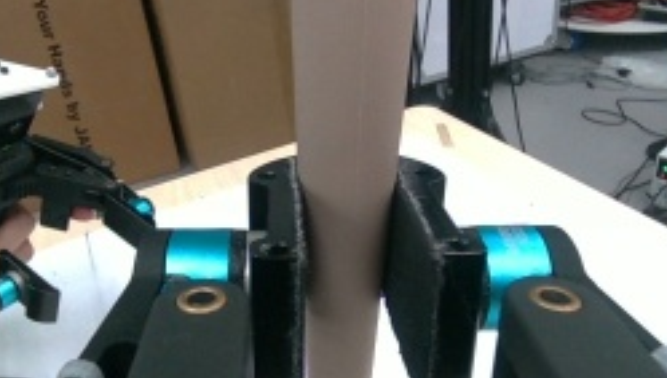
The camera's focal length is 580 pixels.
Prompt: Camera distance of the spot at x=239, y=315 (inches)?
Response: Around 2.6 in

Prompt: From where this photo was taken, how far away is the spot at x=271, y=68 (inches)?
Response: Around 79.8 in

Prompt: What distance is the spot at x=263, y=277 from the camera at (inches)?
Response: Around 3.0 in

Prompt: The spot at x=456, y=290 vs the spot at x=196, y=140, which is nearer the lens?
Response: The spot at x=456, y=290

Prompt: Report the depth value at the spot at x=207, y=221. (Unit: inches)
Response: Around 22.8 in

